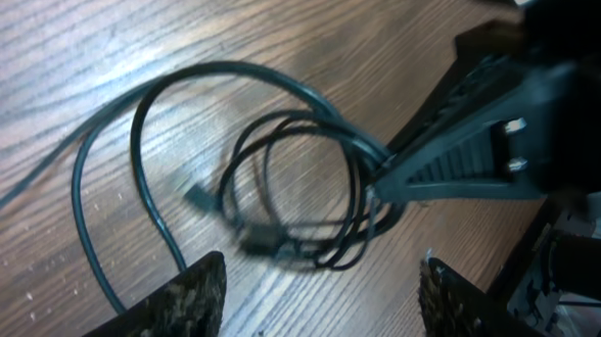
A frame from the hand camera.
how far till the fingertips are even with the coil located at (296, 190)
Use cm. 14.7 centimeters from the fingertips.
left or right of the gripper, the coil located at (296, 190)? That's left.
